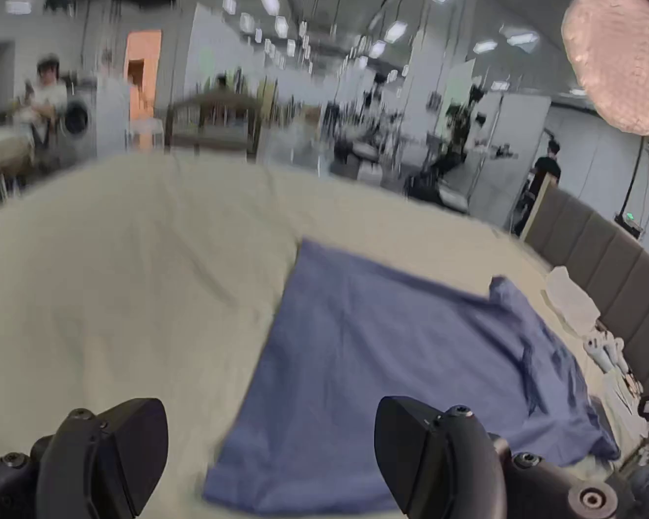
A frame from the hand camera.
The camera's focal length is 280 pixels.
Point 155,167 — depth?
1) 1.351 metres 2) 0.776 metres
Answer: 2
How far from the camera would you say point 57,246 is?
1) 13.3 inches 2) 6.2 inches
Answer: 1
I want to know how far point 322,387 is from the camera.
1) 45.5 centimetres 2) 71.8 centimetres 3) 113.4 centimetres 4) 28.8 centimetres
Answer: 4
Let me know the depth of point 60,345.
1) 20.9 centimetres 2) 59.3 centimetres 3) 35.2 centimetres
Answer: 1
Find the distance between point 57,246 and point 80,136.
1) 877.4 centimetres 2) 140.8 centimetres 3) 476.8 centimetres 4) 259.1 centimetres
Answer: 4
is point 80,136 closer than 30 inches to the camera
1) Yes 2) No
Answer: 2
